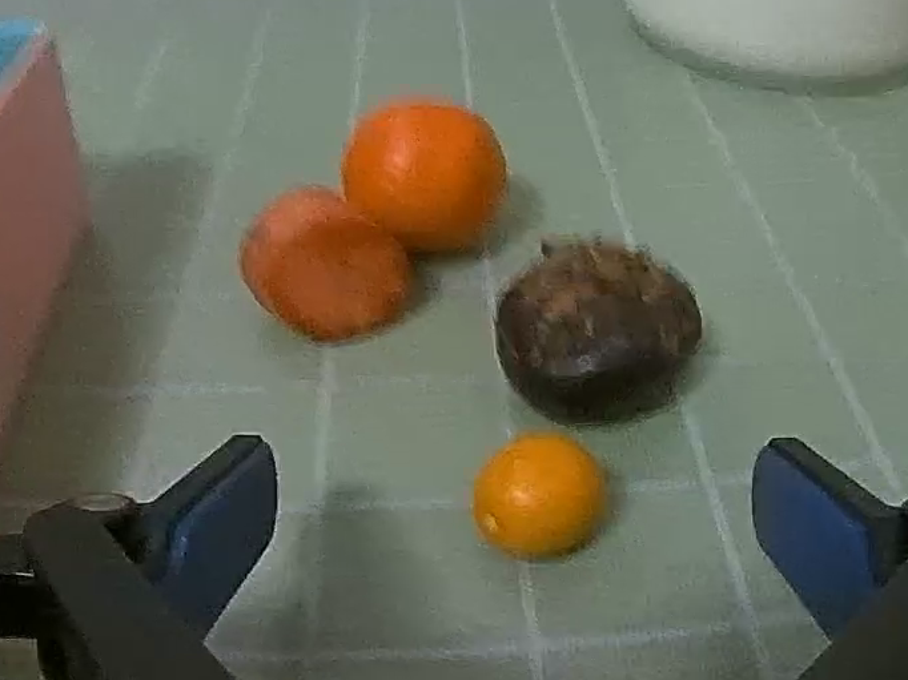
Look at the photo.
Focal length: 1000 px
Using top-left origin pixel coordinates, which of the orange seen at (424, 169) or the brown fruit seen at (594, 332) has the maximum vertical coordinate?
the brown fruit
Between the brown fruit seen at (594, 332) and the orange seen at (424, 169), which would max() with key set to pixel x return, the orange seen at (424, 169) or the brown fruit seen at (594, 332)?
the brown fruit
